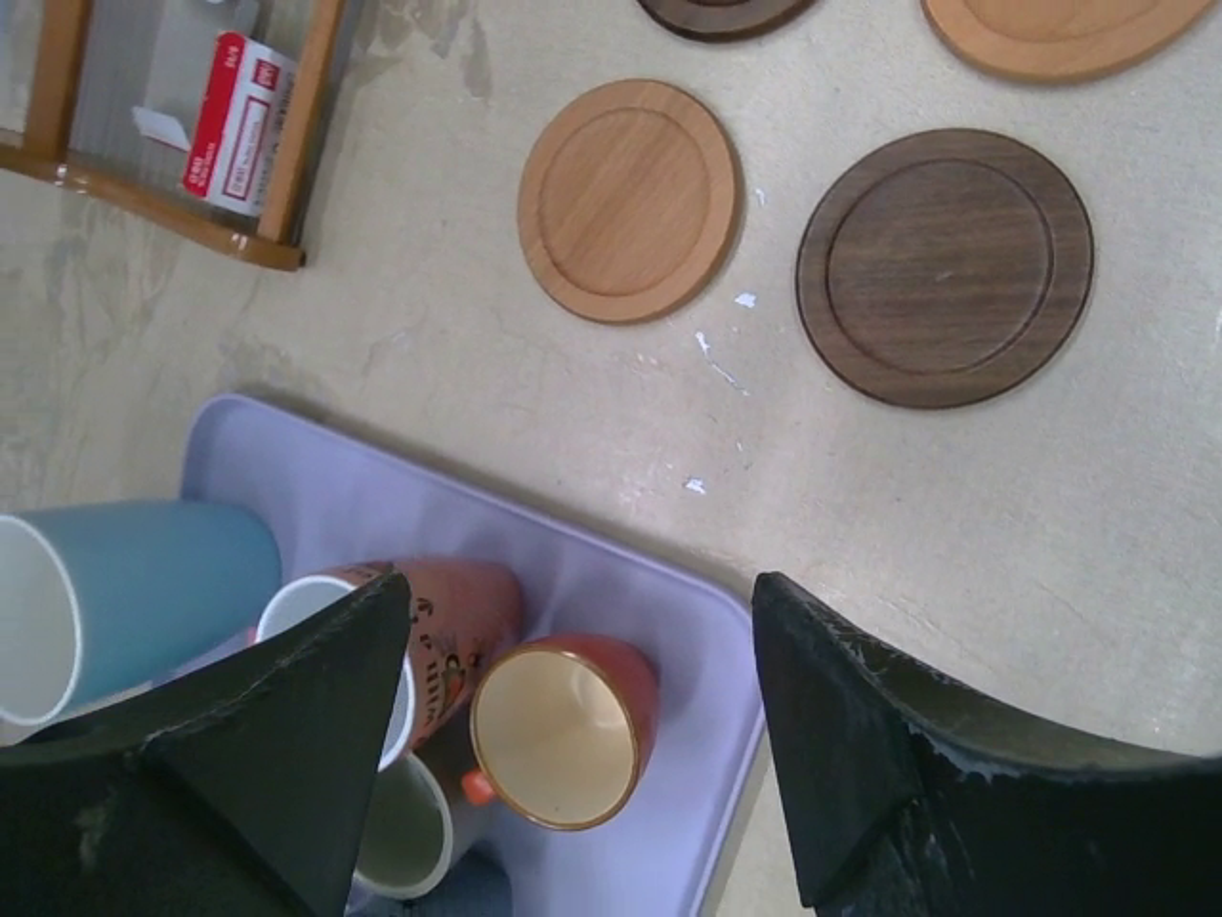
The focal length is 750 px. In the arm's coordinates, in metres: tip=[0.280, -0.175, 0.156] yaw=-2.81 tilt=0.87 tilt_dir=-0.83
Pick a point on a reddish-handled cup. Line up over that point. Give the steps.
Reddish-handled cup: pixel (566, 705)
Going straight down, the gripper lands at: (755, 513)
Gap right in the image ≈ -0.072 m
Gap up in the image ≈ -0.079 m
Image right, in the arm's axes = (cos(yaw), sin(yaw)) = (cos(-2.81), sin(-2.81)) = (-0.946, -0.326)
Image up, in the arm's axes = (-sin(yaw), cos(yaw)) = (0.326, -0.946)
Move = gap right × image right + gap up × image up = -0.072 × (-0.946, -0.326) + (-0.079) × (0.326, -0.946) = (0.042, 0.098) m
Target = tip + move = (0.280, -0.175) + (0.042, 0.098) = (0.322, -0.077) m
Length of the move = √(0.042² + 0.098²) = 0.107 m
Lined up before moving (within 0.02 m)? 0.107 ≥ 0.02, so no
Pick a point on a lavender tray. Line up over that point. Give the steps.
Lavender tray: pixel (340, 501)
Going straight down, the gripper lands at: (755, 513)
Gap right in the image ≈ -0.196 m
Gap up in the image ≈ -0.004 m
Image right, in the arm's axes = (cos(yaw), sin(yaw)) = (cos(-2.81), sin(-2.81)) = (-0.946, -0.326)
Image up, in the arm's axes = (-sin(yaw), cos(yaw)) = (0.326, -0.946)
Move = gap right × image right + gap up × image up = -0.196 × (-0.946, -0.326) + (-0.004) × (0.326, -0.946) = (0.184, 0.068) m
Target = tip + move = (0.280, -0.175) + (0.184, 0.068) = (0.464, -0.107) m
Length of the move = √(0.184² + 0.068²) = 0.196 m
Lined up before moving (within 0.02 m)? 0.196 ≥ 0.02, so no
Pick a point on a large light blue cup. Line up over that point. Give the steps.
Large light blue cup: pixel (117, 591)
Going straight down, the gripper lands at: (755, 513)
Gap right in the image ≈ -0.222 m
Gap up in the image ≈ -0.031 m
Image right, in the arm's axes = (cos(yaw), sin(yaw)) = (cos(-2.81), sin(-2.81)) = (-0.946, -0.326)
Image up, in the arm's axes = (-sin(yaw), cos(yaw)) = (0.326, -0.946)
Move = gap right × image right + gap up × image up = -0.222 × (-0.946, -0.326) + (-0.031) × (0.326, -0.946) = (0.200, 0.102) m
Target = tip + move = (0.280, -0.175) + (0.200, 0.102) = (0.480, -0.073) m
Length of the move = √(0.200² + 0.102²) = 0.225 m
Lined up before moving (within 0.02 m)? 0.225 ≥ 0.02, so no
